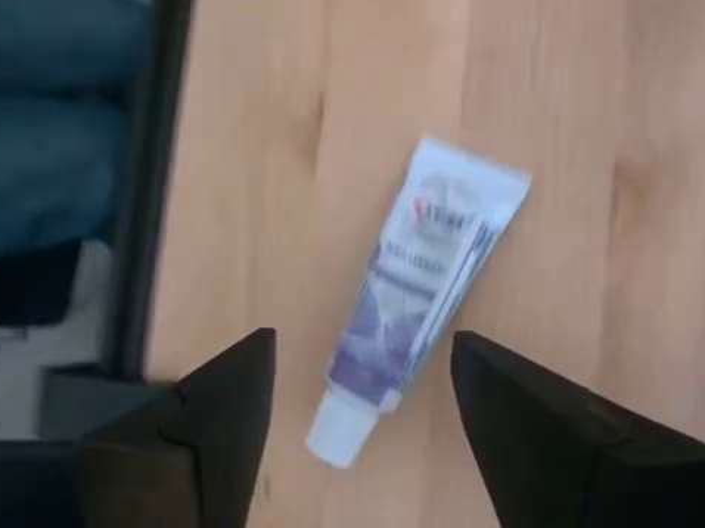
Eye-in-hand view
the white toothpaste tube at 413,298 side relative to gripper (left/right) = Right.
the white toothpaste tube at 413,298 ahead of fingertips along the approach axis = 31 millimetres.
